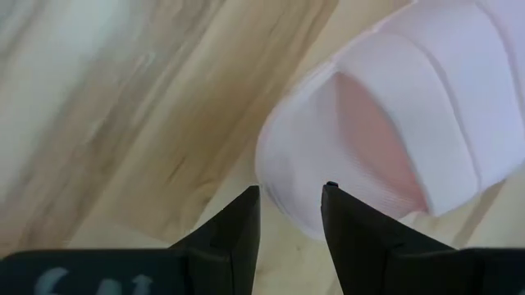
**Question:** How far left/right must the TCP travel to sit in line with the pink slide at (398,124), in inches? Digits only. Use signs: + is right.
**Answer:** +2.0

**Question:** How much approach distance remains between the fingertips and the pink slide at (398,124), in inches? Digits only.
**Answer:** 0.8

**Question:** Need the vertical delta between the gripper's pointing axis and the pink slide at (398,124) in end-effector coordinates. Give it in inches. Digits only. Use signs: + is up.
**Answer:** +1.0

